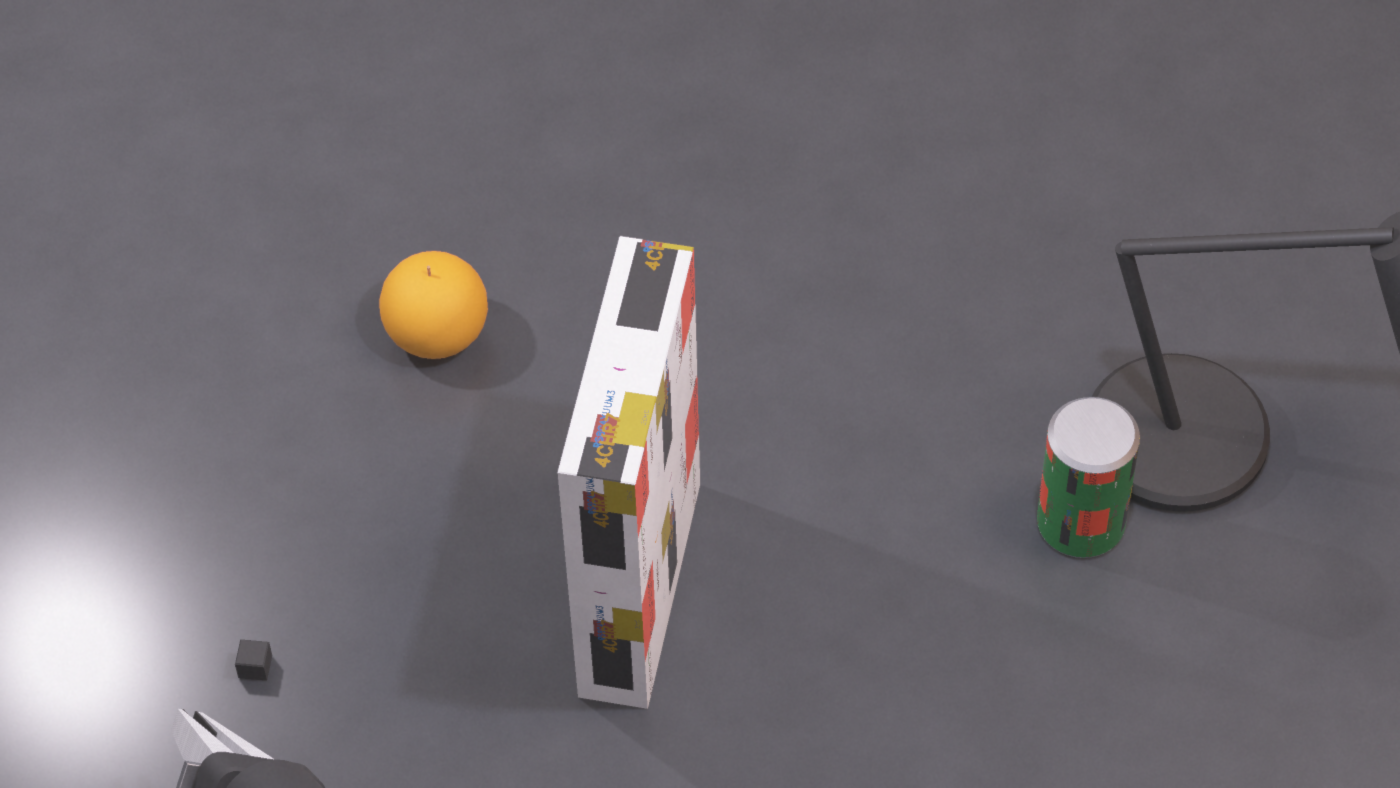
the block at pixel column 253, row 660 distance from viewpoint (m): 2.41
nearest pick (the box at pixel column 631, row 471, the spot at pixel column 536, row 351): box at pixel column 631, row 471
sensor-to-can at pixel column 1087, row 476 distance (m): 2.38
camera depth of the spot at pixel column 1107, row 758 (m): 2.38
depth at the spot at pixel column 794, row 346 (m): 2.59
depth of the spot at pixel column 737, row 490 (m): 2.52
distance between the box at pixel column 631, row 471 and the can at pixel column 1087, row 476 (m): 0.38
